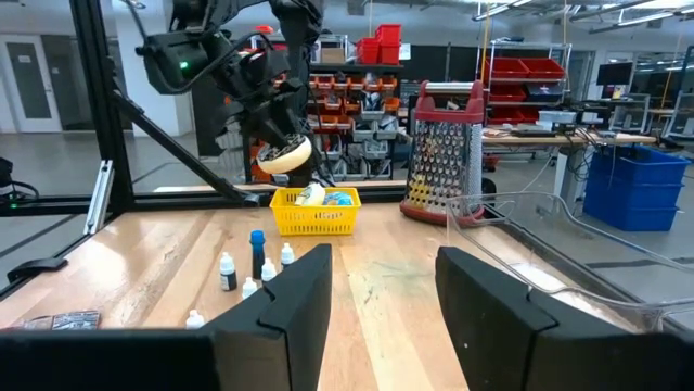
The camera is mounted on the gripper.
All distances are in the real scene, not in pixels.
[request] How far off is point 628,54 from point 265,105? No need to be exact.
[reply] 544 cm
[request] Please report the distance between the lens and point 628,54. No need to be exact.
[reply] 427 cm
[request] If you measured straight from point 602,223 to point 305,325 with a ruler, what would you get? No need to be exact.
[reply] 358 cm
[request] Which is closer: point 305,325, point 269,55?
[reply] Point 305,325
[request] If you measured straight from point 269,55 to point 264,221 with a ruler, what would you get? No need to be exact.
[reply] 31 cm
[request] camera distance: point 598,48 less than point 265,105? (Y/N)
[reply] N
[request] Work out how far point 264,221 is from the camera's viewpoint. No need to be exact.
[reply] 67 cm
